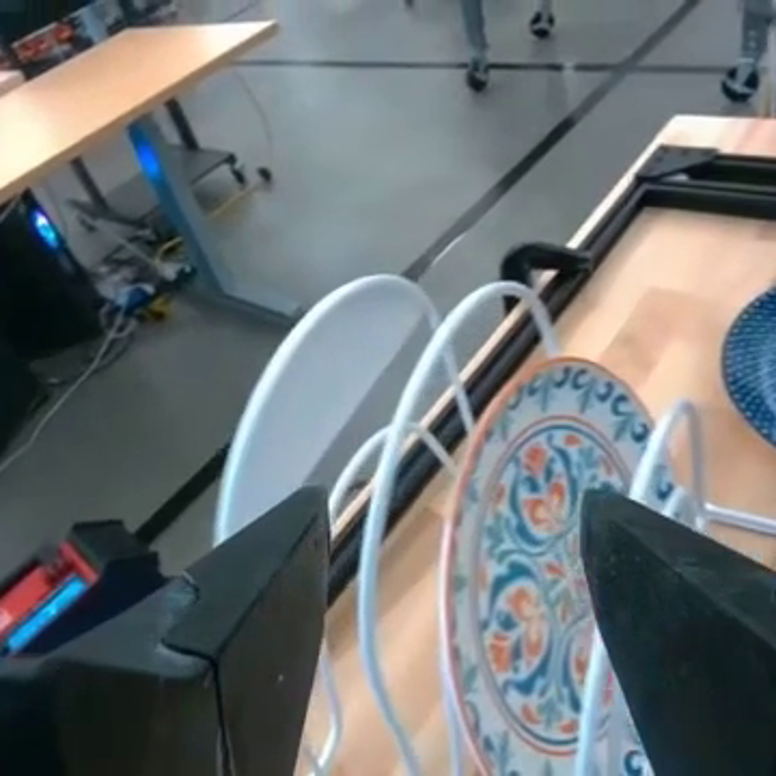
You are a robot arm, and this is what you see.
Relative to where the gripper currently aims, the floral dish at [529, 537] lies 4.5 centimetres to the right and 9.9 centimetres down.
